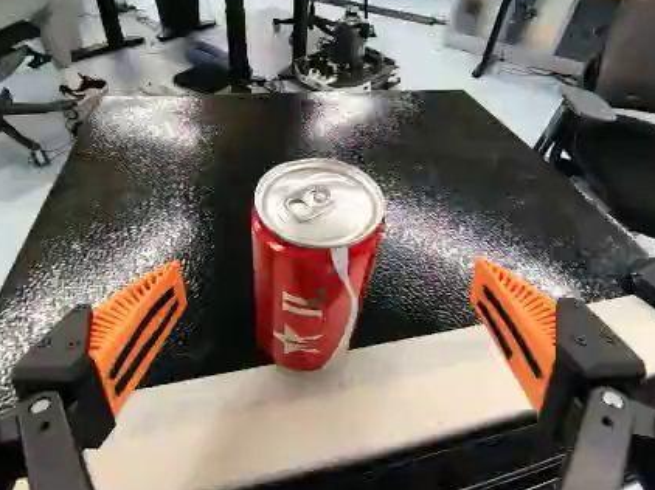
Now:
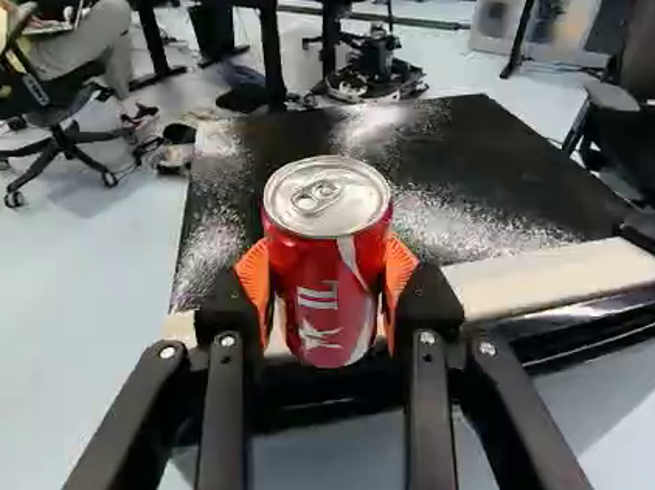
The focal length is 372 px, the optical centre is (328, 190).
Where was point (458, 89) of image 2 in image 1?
[432, 84]
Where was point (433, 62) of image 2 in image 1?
[407, 55]
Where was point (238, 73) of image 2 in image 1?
[199, 50]
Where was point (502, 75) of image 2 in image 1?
[474, 73]
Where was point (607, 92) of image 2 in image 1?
[585, 99]
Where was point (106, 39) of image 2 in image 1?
out of view
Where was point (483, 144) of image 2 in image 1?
[460, 153]
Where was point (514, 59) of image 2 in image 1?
[487, 59]
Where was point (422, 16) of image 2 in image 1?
[399, 7]
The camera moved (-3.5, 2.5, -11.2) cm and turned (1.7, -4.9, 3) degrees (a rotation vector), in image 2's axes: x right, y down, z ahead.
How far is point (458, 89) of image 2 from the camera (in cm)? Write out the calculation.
Same point in image 1: (432, 84)
Lens distortion: small
Corrected for the turn = (432, 84) rotated by (-1.7, 4.9, -3) degrees = (461, 87)
Parallax in x = 461 − 458 = 3 px, too small to triangulate
Depth ≈ 273.4 cm
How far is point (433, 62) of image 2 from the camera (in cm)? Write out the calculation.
Same point in image 1: (407, 55)
Lens distortion: small
Corrected for the turn = (407, 55) rotated by (-1.7, 4.9, -3) degrees = (433, 60)
Parallax in y = 60 − 62 = -2 px, too small to triangulate
Depth ≈ 319.8 cm
